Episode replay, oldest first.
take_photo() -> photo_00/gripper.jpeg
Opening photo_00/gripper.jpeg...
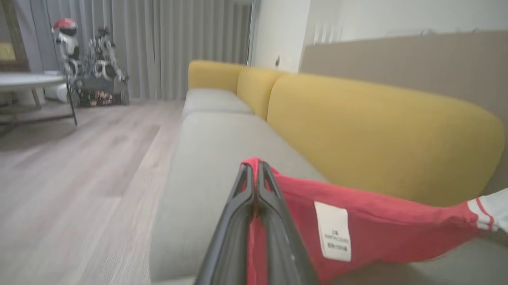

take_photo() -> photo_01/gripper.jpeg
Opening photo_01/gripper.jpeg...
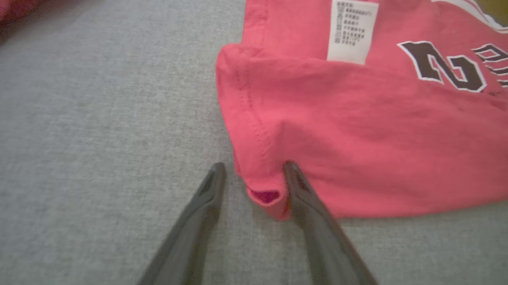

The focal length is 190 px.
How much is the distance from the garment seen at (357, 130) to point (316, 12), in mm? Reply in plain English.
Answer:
Somewhere around 115 millimeters.
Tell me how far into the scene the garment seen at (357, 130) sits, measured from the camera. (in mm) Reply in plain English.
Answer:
Its depth is about 108 millimeters.
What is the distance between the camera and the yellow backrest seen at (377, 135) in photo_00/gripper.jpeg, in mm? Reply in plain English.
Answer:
Its depth is about 557 millimeters.
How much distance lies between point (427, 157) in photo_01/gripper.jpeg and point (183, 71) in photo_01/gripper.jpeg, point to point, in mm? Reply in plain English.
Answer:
Roughly 154 millimeters.
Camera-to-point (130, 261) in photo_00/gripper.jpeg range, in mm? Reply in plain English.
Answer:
687 millimeters from the camera.
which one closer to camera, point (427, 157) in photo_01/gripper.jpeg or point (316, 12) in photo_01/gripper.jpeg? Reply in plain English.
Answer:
Point (427, 157) in photo_01/gripper.jpeg is closest.
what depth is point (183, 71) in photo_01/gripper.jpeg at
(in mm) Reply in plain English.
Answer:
About 122 millimeters.
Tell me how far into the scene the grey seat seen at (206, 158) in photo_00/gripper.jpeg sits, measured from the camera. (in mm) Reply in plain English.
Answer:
Around 707 millimeters.
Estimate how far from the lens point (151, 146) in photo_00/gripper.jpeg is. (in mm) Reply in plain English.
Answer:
Around 1568 millimeters.
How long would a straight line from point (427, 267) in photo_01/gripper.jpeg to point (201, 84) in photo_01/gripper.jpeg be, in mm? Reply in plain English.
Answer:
The distance is about 161 millimeters.
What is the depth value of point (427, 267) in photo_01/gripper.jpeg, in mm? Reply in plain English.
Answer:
It's 95 millimeters away.
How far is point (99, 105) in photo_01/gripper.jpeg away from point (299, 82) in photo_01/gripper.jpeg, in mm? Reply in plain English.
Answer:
112 millimeters
